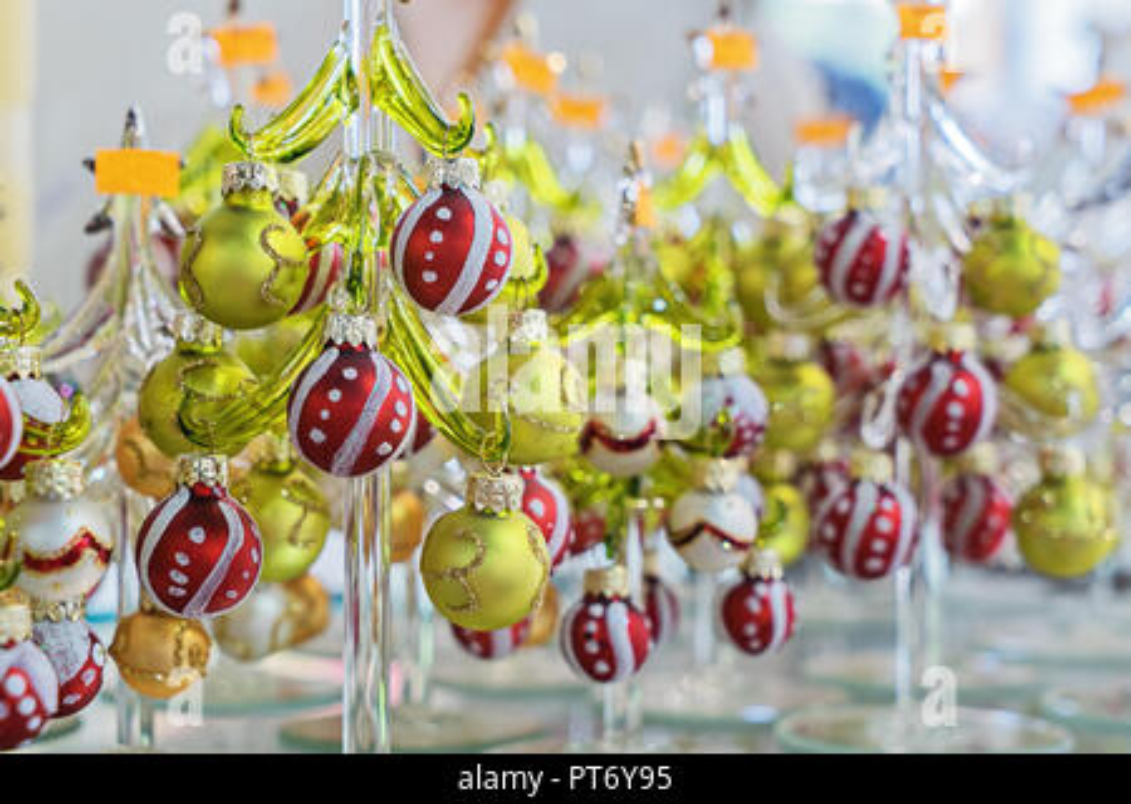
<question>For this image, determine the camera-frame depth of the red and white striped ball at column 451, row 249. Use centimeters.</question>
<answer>Somewhere near 47.4cm.</answer>
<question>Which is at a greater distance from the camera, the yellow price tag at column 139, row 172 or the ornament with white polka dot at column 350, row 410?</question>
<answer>The yellow price tag is the farther one.</answer>
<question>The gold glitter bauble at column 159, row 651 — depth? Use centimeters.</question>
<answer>52.5cm.</answer>
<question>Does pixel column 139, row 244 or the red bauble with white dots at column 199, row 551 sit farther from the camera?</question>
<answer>Pixel column 139, row 244 is farther.</answer>
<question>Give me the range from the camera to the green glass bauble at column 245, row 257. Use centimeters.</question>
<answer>About 48.2cm.</answer>
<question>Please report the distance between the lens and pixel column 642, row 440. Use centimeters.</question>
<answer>Close to 57.5cm.</answer>
